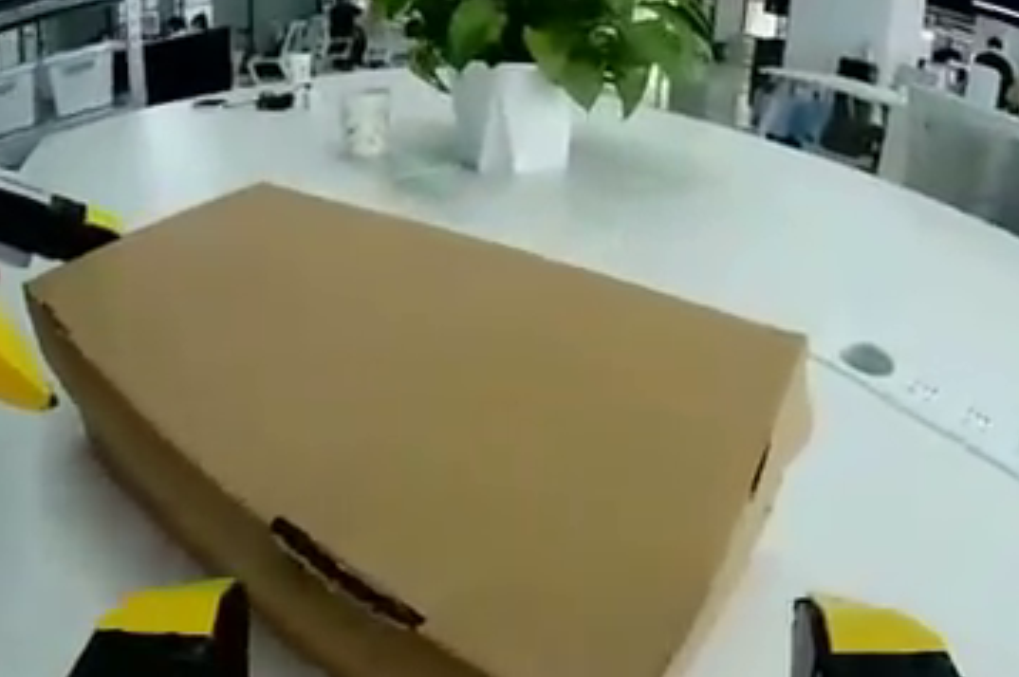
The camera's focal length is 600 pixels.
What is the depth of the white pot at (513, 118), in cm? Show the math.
Real size ≈ 12.9 cm
Edges: (456, 118), (570, 118)
Apparent size = 570 - 456 = 114 px
Depth = focal length * real size / apparent size = 600 * 12.9 / 114 = 67.9 cm
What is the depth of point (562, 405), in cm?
15.0
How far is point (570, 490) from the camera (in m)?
0.126
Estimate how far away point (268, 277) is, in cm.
20.8
